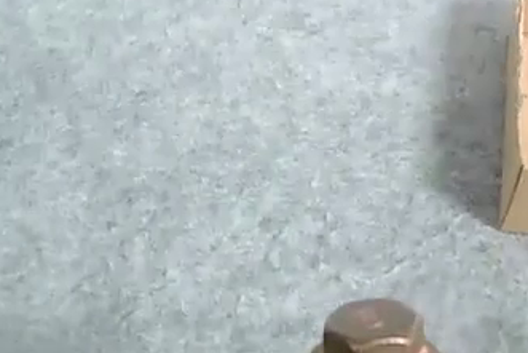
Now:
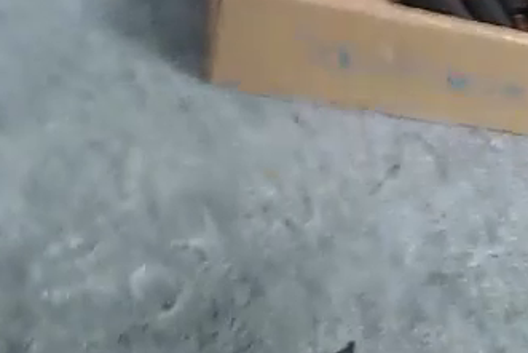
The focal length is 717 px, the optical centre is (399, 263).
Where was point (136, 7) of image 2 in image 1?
[449, 172]
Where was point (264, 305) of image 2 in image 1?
out of view
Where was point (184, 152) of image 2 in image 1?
[484, 285]
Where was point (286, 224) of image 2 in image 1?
out of view
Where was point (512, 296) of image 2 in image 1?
out of view
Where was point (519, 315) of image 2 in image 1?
out of view
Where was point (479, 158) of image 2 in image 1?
out of view
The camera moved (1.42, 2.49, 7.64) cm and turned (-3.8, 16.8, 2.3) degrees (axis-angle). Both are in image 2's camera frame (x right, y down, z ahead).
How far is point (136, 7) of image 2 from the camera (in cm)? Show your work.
Same point in image 1: (449, 172)
Lens distortion: small
Corrected for the turn = (449, 172) rotated by (3.8, -16.8, -2.3) degrees = (230, 122)
Shift in y = 122 - 7 = 115 px
Pixels from centre = 122 - 263 = -141 px
Depth = (focal length * move down - pixels from centre * move ahead) / shift = (717 * 2.49 - (-141) * 7.64) / 115 = (1785.33 - (-1077.24)) / 115 = 2862.57 / 115 = 24.9 cm
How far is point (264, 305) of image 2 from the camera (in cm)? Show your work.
Same point in image 1: out of view, so can't triangulate
Estimated depth ~ 21.6 cm
